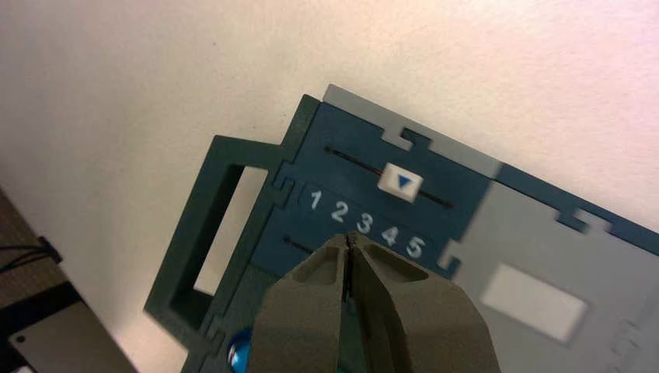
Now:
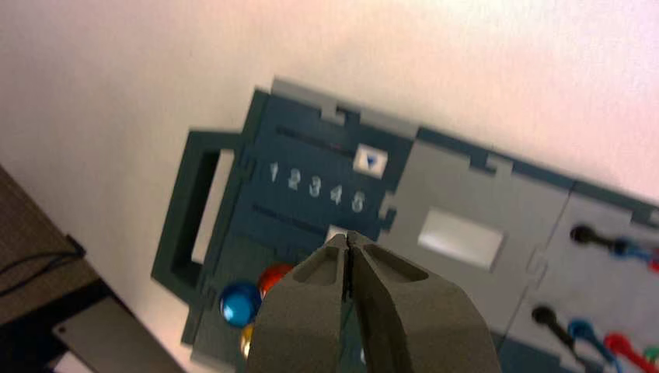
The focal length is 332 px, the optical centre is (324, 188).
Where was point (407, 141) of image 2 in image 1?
[484, 180]
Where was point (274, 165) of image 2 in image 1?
[317, 189]
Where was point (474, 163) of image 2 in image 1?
[562, 215]
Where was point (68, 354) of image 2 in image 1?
[25, 369]
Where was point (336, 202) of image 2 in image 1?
[389, 243]
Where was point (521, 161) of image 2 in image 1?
[618, 218]
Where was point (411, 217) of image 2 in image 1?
[478, 271]
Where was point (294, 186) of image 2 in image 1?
[338, 217]
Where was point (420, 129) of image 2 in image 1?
[504, 166]
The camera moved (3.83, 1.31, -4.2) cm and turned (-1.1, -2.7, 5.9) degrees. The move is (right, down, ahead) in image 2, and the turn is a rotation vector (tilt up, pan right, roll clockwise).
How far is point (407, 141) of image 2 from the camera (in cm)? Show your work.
Same point in image 1: (484, 180)
Lens distortion: small
Without the rotation = (484, 180) rotated by (1.1, 2.7, -5.9) degrees = (502, 156)
Shift in x = 502 - 407 = 95 px
Pixels from centre = 502 - 324 = 178 px
Depth = (focal length · move right - pixels from centre · move ahead) / shift = (332 · 3.83 - 178 · (-4.2)) / 95 = (1271.56 - (-747.6)) / 95 = 2019.16 / 95 = 21.3 cm
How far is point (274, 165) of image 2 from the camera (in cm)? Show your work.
Same point in image 1: (317, 189)
Lens distortion: small
Without the rotation = (317, 189) rotated by (1.1, 2.7, -5.9) degrees = (332, 183)
Shift in x = 332 - 274 = 58 px
Pixels from centre = 332 - 324 = 8 px
Depth = (focal length · move right - pixels from centre · move ahead) / shift = (332 · 3.83 - 8 · (-4.2)) / 58 = (1271.56 - (-33.6)) / 58 = 1305.16 / 58 = 22.5 cm
